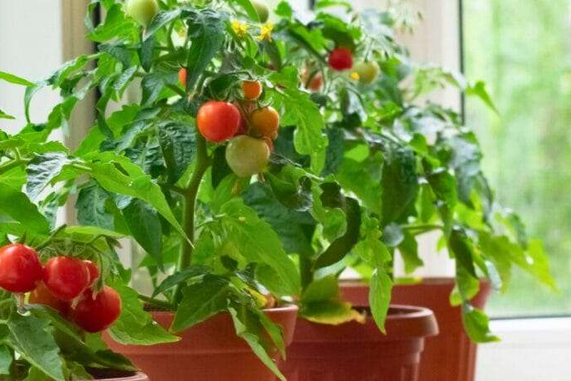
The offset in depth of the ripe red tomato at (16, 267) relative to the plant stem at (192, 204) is -25cm.
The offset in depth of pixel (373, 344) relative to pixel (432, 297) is -30cm.
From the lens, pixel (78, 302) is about 121cm away.
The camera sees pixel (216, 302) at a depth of 136cm.
